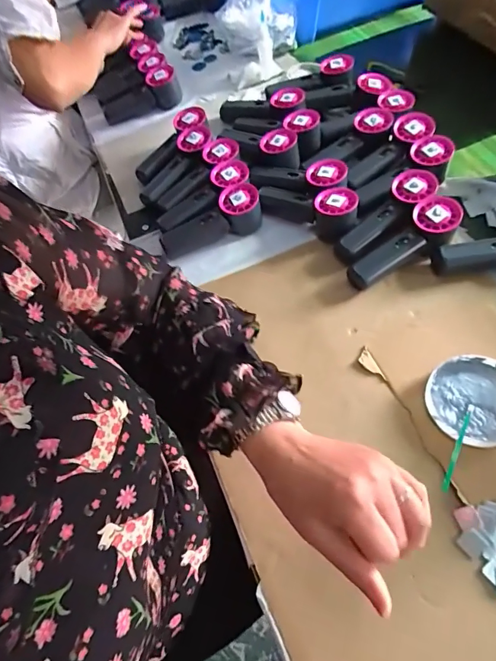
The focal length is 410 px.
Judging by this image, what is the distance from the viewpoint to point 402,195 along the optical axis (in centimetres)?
57.4

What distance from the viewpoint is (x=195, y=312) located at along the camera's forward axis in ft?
1.24

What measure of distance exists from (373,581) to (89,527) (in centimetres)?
19.0

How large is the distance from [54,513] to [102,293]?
0.17 meters

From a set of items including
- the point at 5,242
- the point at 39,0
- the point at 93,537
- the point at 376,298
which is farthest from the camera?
the point at 39,0

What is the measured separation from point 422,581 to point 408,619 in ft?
0.11

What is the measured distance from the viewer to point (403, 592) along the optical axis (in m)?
0.37

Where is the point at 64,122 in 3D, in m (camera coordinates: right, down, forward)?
(-0.389, -0.437, 0.886)

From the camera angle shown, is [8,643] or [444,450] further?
[444,450]

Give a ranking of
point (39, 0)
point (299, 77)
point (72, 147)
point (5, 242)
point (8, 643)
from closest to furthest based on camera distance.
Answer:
point (8, 643) → point (5, 242) → point (39, 0) → point (299, 77) → point (72, 147)

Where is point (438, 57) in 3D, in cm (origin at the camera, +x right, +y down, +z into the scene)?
(38.8, -55.6, 88.3)

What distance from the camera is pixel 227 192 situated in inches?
24.20

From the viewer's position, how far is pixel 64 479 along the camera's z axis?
20.7 centimetres

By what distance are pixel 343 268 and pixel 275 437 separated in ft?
1.05

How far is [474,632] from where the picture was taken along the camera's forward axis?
34.8cm

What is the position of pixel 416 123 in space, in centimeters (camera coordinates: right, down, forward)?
(25.3, -31.0, 64.3)

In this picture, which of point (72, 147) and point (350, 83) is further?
point (72, 147)

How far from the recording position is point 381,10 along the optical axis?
0.98 meters

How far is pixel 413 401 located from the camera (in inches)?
18.27

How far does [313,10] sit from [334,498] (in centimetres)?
103.7

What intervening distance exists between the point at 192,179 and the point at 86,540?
0.57 metres

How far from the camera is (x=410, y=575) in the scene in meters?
0.37
